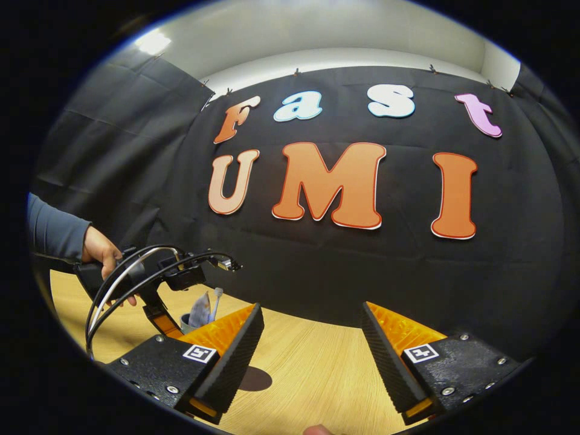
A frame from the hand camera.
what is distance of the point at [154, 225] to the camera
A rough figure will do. 94 cm.
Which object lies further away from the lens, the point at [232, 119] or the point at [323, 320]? The point at [232, 119].
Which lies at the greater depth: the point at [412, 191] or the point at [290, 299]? The point at [290, 299].
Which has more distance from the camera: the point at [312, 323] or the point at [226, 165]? The point at [226, 165].
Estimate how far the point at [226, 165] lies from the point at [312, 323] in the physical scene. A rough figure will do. 81 cm.
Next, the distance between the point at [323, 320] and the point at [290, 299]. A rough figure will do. 14 cm.
